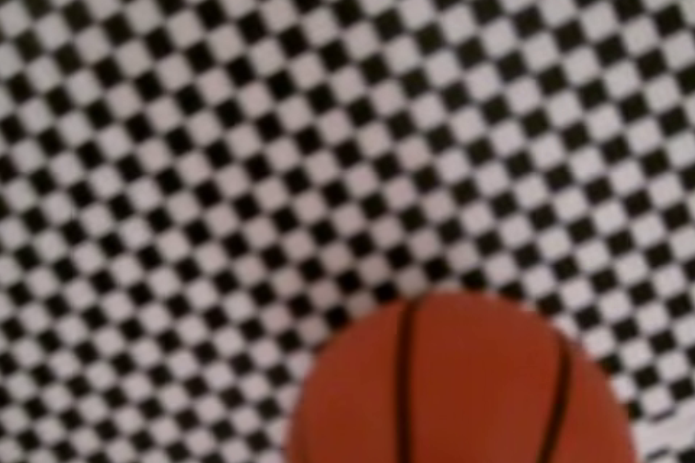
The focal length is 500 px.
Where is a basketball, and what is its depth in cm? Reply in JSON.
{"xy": [465, 452], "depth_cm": 6.8}
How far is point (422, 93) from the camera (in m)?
0.114
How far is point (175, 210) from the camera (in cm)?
12.1
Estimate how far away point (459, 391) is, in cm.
7.2
